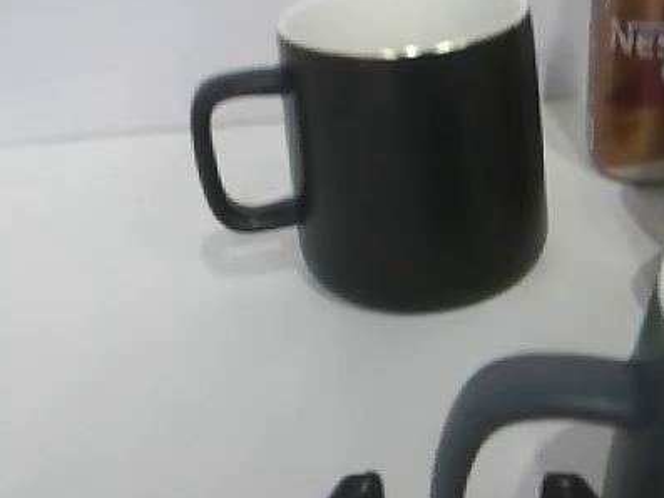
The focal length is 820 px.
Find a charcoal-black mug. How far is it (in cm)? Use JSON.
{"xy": [403, 77], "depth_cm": 23.0}
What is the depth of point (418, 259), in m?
0.260
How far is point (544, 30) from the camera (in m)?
0.408
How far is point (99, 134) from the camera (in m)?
0.416
